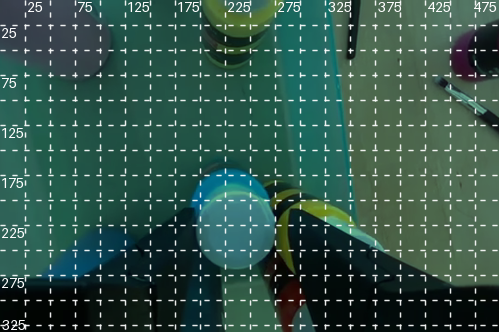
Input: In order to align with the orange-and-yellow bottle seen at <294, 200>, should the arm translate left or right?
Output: right
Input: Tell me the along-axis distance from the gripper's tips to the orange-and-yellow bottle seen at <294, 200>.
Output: 2.7 cm
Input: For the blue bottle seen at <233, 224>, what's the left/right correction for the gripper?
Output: left by 0.4 cm
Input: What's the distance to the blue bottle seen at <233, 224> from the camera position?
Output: 9.7 cm
